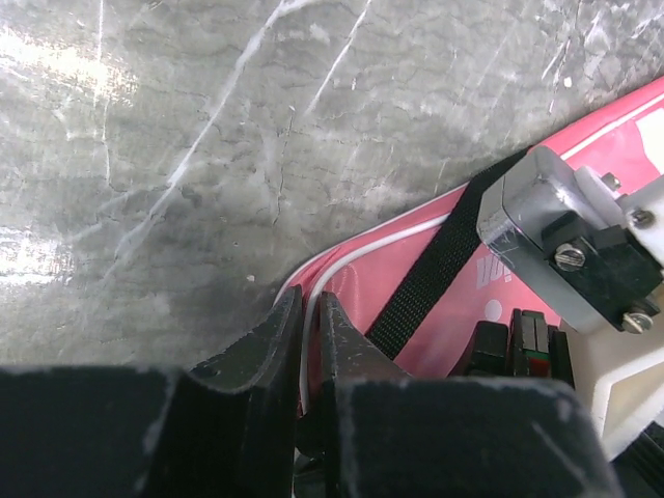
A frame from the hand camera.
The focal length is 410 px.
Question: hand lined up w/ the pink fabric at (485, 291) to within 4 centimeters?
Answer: no

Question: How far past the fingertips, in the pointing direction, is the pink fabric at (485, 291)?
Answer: ~3.5 centimeters

